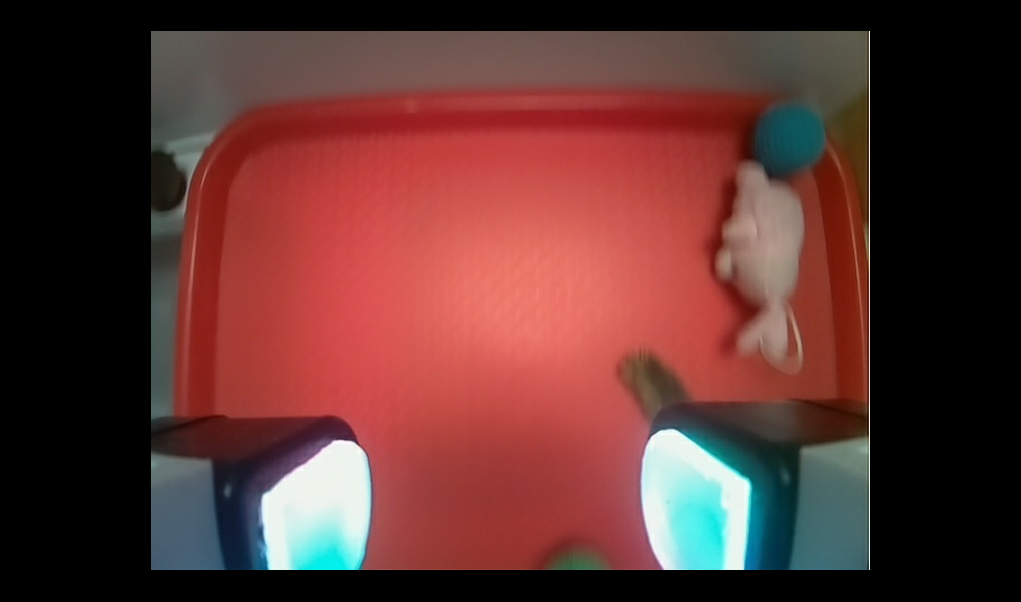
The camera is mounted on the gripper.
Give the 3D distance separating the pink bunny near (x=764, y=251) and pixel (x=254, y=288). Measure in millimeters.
Approx. 290 millimeters
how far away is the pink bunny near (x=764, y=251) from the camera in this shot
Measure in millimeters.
Approx. 185 millimeters
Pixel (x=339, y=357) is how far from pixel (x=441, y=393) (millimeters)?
Approx. 63 millimeters
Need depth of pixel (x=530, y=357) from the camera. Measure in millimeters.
Approx. 211 millimeters
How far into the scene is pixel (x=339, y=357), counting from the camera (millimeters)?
Approx. 214 millimeters
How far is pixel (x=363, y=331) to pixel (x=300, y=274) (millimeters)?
Approx. 53 millimeters
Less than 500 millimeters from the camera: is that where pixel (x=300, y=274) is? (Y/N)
Y
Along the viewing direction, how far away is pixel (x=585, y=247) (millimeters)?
Approx. 217 millimeters
